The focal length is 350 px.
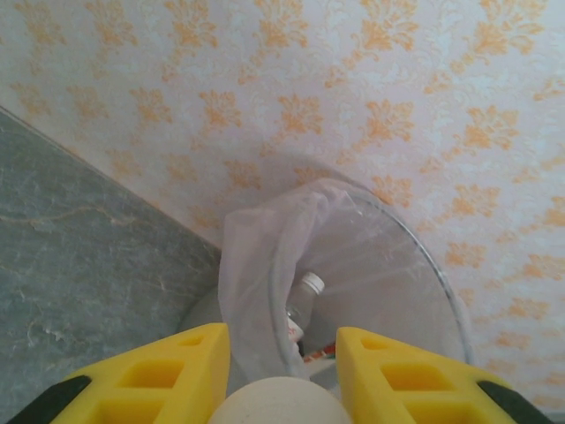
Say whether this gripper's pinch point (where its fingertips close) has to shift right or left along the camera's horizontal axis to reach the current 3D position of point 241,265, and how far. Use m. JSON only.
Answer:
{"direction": "left", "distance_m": 0.031}

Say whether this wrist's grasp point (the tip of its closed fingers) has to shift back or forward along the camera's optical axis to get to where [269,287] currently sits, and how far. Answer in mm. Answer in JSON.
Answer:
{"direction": "forward", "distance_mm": 154}

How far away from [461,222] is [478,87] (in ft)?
0.56

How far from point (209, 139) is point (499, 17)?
1.034ft

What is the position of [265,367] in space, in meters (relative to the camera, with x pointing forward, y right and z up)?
(0.230, -0.009, -0.103)

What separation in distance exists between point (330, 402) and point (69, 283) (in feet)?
1.48

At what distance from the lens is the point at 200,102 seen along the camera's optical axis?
40.5cm

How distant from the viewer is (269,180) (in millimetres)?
458

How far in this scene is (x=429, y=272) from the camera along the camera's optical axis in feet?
1.34

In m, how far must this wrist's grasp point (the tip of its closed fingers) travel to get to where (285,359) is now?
0.15

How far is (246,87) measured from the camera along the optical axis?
375mm

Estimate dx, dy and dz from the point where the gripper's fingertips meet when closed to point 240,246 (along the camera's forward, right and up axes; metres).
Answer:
(0.214, -0.034, 0.005)

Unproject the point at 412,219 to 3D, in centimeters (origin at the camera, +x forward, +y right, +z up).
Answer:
(43.8, 17.0, -0.8)

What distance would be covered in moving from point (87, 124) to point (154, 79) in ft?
0.48

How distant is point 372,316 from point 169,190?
34.0 centimetres

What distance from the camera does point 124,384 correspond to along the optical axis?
0.07m

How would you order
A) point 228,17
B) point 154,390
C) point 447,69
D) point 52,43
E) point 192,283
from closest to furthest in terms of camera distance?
point 154,390
point 447,69
point 228,17
point 52,43
point 192,283

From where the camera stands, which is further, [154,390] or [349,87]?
[349,87]

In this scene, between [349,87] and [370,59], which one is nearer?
[370,59]

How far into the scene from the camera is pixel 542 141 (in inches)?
12.91

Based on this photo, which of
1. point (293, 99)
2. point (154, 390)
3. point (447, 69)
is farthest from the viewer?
point (293, 99)

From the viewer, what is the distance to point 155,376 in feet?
0.24

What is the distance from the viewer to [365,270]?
444 mm

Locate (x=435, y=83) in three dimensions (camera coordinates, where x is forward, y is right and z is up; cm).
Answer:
(31.8, 14.5, 11.9)

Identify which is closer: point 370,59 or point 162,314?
point 370,59

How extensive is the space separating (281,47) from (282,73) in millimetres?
26

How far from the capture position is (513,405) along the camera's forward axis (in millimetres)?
56
